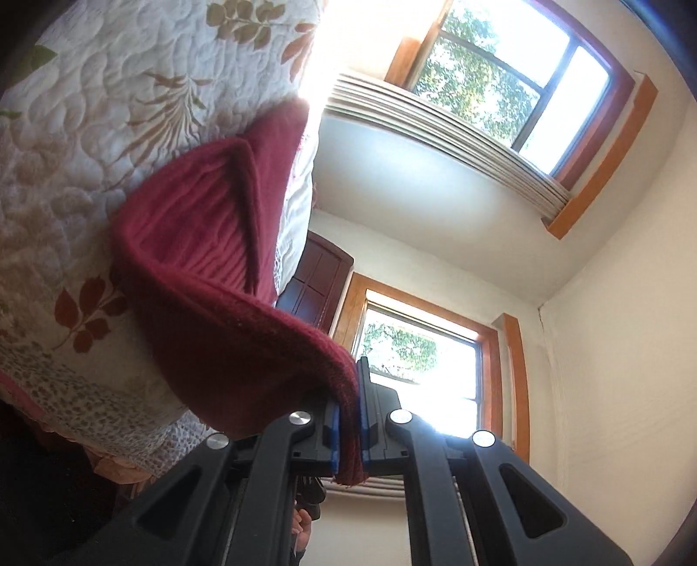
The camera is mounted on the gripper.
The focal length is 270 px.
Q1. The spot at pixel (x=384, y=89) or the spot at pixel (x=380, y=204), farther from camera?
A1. spot at pixel (x=380, y=204)

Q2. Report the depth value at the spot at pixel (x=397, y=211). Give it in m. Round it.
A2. 2.3

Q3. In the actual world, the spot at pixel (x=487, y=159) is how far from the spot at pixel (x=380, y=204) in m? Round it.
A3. 1.0

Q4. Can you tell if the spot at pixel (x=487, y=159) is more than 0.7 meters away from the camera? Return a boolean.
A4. true

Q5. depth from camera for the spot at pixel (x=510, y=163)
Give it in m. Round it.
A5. 1.6

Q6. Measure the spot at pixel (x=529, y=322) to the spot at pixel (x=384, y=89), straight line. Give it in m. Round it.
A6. 2.7

